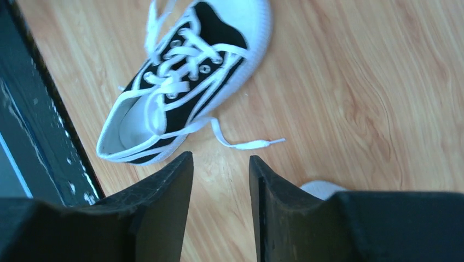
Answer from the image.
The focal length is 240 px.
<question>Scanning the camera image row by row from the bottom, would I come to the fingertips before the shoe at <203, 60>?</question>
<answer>yes</answer>
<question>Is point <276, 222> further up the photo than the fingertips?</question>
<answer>no</answer>
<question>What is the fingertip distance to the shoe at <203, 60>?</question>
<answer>5.0in</answer>
